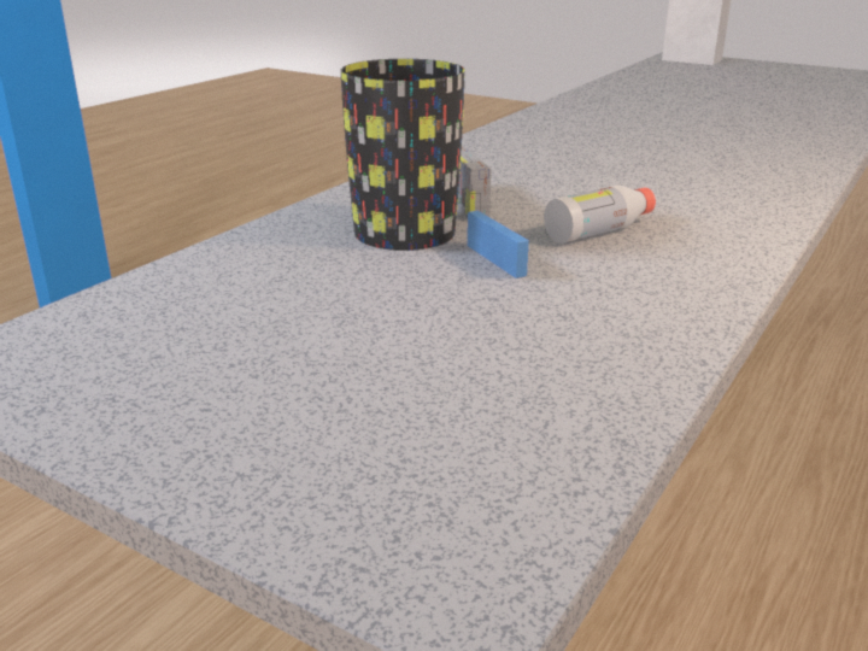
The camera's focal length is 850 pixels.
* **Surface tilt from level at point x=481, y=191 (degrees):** 90 deg
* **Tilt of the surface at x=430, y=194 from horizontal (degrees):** 87 deg
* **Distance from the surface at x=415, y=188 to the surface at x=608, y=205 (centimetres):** 21.6 centimetres
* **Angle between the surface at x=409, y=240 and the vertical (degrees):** 4 deg
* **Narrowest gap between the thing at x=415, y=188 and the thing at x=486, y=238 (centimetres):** 2.2 centimetres
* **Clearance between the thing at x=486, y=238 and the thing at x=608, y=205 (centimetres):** 7.9 centimetres
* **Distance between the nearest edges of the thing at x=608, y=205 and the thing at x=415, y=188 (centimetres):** 9.6 centimetres
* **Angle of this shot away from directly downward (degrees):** 63 deg
